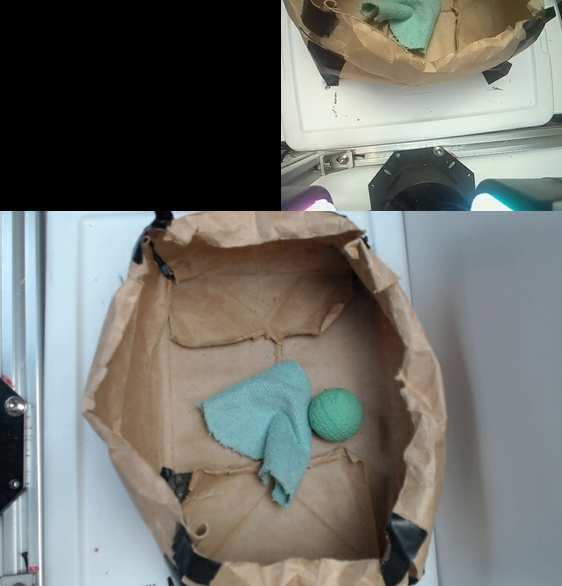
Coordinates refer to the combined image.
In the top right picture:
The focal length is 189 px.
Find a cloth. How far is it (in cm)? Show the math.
Position in the image: (409, 12)
Edges: (364, 1), (434, 26)
Apparent size = sqrt((434 - 364)^2 + (26 - 1)^2) = 74 px
Physical size: about 9.2 cm
Distance from the camera = focal length * physical size / apparent size = 189 * 9.2 / 74 = 23.5 cm
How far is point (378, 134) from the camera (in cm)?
27.7
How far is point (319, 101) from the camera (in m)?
0.280
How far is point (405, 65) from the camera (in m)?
0.149
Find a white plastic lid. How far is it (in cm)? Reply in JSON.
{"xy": [411, 114], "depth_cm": 27.4}
